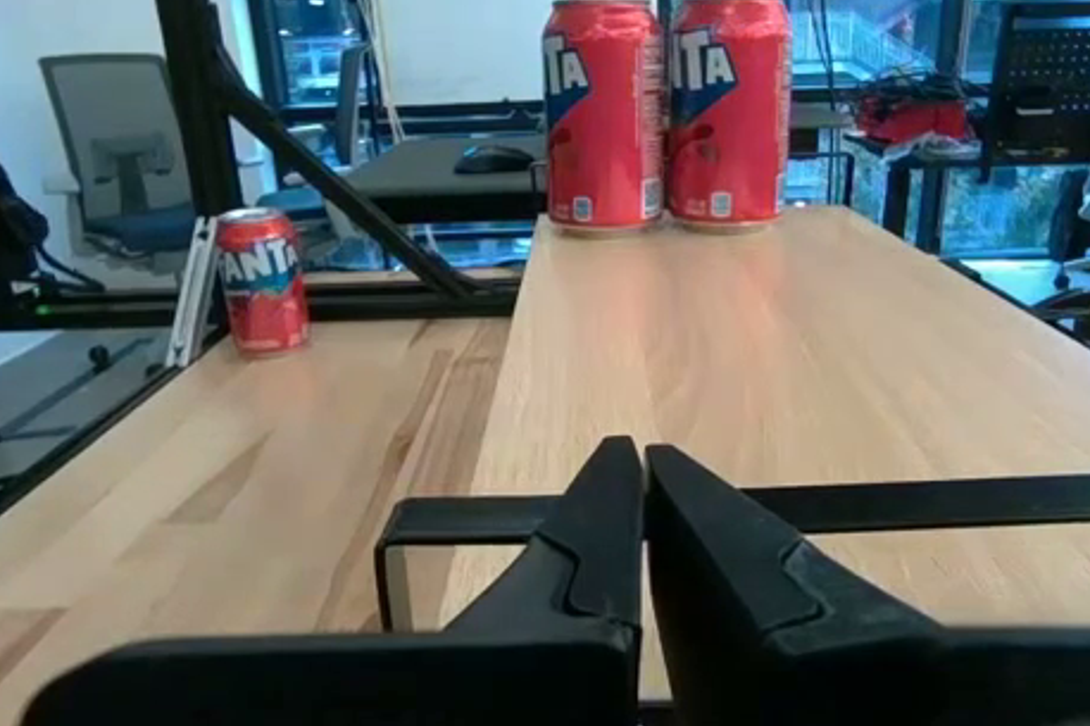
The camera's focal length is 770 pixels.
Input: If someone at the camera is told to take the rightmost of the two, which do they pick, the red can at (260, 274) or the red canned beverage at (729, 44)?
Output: The red canned beverage.
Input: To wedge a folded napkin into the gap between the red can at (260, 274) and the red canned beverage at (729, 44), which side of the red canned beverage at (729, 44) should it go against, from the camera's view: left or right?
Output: Left.
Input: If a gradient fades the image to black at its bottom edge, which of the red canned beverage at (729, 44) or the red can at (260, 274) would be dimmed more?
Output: The red can.
